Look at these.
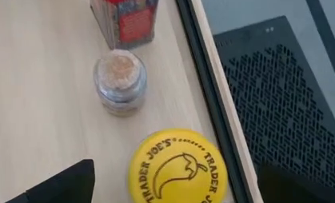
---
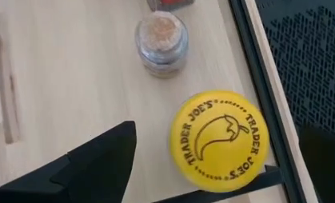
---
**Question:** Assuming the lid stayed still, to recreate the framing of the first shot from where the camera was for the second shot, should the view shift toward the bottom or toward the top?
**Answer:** Toward the top.

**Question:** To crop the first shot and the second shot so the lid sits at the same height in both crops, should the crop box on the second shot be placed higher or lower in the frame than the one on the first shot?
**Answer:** Higher.

